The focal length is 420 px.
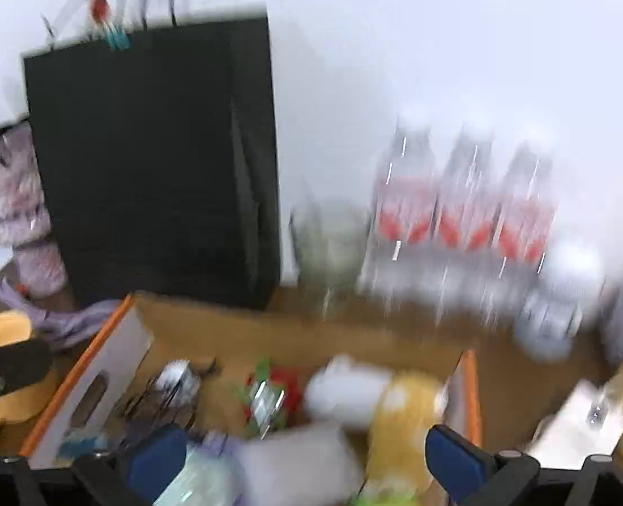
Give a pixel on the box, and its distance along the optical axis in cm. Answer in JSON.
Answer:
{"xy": [102, 375], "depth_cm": 34.3}

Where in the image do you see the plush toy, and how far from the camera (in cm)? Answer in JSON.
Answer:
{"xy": [396, 409], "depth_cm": 30.6}

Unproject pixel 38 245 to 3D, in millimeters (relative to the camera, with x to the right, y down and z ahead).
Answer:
(-354, -25, 469)

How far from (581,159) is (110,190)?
492mm

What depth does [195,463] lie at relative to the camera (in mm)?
258

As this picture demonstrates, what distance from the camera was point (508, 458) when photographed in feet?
0.27

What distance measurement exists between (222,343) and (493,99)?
36.3 cm

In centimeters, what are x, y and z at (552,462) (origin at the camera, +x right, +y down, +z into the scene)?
(20.3, 16.4, 27.6)

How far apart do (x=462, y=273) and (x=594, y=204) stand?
0.602 feet

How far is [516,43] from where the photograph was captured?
0.34 m

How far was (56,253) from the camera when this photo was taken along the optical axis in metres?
0.49

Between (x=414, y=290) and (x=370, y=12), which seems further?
(x=414, y=290)

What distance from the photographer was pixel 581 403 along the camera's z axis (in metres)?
0.32

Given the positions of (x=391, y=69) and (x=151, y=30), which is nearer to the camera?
(x=151, y=30)

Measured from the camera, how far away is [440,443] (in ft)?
0.37

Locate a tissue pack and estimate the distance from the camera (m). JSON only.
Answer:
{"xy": [199, 488], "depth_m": 0.241}

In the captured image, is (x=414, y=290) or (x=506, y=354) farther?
(x=414, y=290)

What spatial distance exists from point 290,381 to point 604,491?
29.8cm

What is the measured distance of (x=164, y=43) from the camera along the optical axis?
1.010 ft

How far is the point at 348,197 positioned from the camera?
475 mm

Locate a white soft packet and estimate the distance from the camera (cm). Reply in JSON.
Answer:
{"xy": [301, 466], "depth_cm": 27.6}

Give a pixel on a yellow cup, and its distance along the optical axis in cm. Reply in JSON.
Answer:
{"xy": [31, 399], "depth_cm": 33.5}
